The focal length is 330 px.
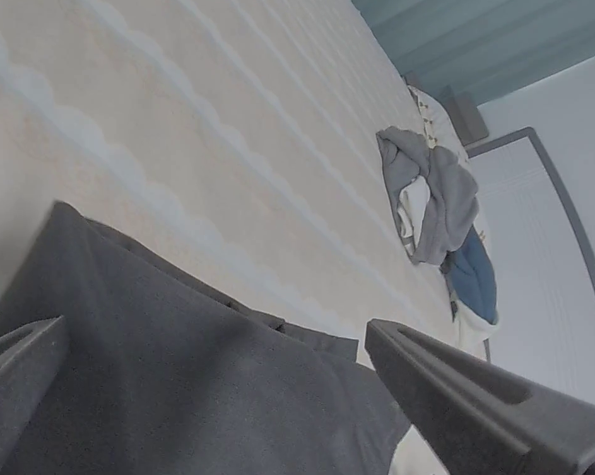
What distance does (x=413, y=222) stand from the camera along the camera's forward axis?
486 millimetres

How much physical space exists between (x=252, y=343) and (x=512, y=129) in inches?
69.70

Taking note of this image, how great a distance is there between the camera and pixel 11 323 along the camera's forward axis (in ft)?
0.27

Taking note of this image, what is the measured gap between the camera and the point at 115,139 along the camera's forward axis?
13.3 centimetres

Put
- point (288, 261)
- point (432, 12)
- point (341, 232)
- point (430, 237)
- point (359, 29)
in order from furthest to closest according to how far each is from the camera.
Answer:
point (432, 12) → point (359, 29) → point (430, 237) → point (341, 232) → point (288, 261)

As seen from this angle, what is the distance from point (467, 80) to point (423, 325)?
1.51 m

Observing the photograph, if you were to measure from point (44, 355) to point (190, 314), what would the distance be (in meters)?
0.07

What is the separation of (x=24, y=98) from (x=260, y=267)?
0.526 feet

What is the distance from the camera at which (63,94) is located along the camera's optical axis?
0.363 ft

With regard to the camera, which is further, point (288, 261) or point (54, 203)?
point (288, 261)

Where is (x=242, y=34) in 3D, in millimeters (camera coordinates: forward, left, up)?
(255, 43, 182)

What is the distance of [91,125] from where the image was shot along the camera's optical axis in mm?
122

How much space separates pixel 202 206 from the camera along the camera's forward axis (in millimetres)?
175

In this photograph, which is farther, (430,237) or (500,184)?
(500,184)

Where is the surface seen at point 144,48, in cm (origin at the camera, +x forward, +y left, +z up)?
(15.6, 8.7, 11.1)

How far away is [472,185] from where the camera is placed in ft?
1.82

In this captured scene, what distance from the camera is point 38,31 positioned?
9.9cm

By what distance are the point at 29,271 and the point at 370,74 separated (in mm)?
764

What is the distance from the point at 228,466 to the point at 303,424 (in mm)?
60

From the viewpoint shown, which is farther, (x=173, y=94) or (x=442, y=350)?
(x=173, y=94)

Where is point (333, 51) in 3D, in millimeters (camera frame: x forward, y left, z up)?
(492, -72, 301)

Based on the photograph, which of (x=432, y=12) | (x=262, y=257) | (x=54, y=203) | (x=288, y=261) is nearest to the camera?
(x=54, y=203)

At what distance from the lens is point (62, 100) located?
11.0 cm
